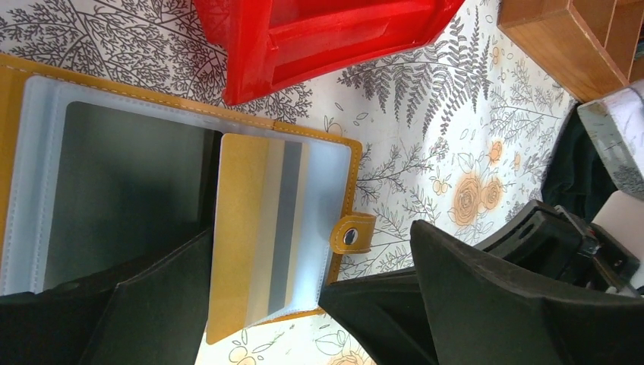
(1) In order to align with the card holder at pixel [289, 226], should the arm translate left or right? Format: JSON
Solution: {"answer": "left"}
